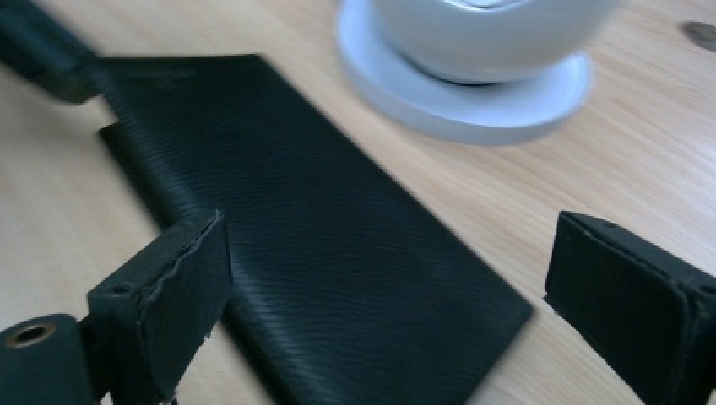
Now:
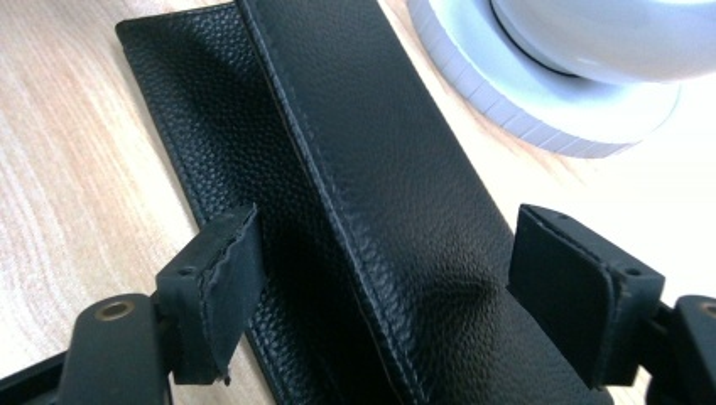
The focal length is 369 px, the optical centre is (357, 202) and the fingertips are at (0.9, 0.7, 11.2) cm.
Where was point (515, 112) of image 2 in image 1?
[443, 123]
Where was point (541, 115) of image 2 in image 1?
[462, 119]
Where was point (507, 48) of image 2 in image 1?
[422, 78]
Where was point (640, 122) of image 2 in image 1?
[558, 103]
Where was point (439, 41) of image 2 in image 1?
[362, 86]
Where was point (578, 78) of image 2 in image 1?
[492, 84]
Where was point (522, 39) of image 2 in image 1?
[431, 69]
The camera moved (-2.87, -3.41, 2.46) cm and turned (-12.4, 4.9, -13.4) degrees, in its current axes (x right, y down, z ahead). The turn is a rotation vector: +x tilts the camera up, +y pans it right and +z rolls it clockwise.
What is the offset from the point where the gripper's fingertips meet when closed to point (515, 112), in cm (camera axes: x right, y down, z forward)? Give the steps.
In image 1: (443, 123)
Lens distortion: small
Corrected for the turn = (443, 123) rotated by (12.4, -4.9, 13.4) degrees = (441, 57)
Parallax in x = 441 - 515 = -74 px
Pixels from centre = 441 - 357 = 84 px
Depth = (focal length × move right - pixels from centre × move ahead) / parallax = (369 × (-2.87) - 84 × 2.46) / (-74) = (-1059.03 - 206.64) / (-74) = -1265.67 / (-74) = 17.1 cm
Right of the camera = (x - centre x) × depth / focal length = (515 - 357) × 17.1 / 369 = 7.3 cm
Down from the camera = (y - centre y) × depth / focal length = (112 - 202) × 17.1 / 369 = -4.2 cm
From the fingertips = (right, down, depth) - fingertips = (7.3, -4.2, 17.1) - (0.9, 0.7, 11.2) = (6.4, -4.9, 5.9) cm
Would the fingertips close on that exact spot? no
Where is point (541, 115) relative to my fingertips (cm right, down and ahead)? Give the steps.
In image 1: (462, 119)
Lens distortion: small
Corrected for the turn = (462, 119) rotated by (12.4, -4.9, 13.4) degrees = (461, 58)
Parallax in x = 461 - 541 = -80 px
Pixels from centre = 461 - 357 = 104 px
Depth = (focal length × move right - pixels from centre × move ahead) / parallax = (369 × (-2.87) - 104 × 2.46) / (-80) = (-1059.03 - 255.84) / (-80) = -1314.87 / (-80) = 16.4 cm
Right of the camera = (x - centre x) × depth / focal length = (541 - 357) × 16.4 / 369 = 8.2 cm
Down from the camera = (y - centre y) × depth / focal length = (115 - 202) × 16.4 / 369 = -3.9 cm
From the fingertips = (right, down, depth) - fingertips = (8.2, -3.9, 16.4) - (0.9, 0.7, 11.2) = (7.3, -4.6, 5.2) cm
Would the fingertips close on that exact spot? no
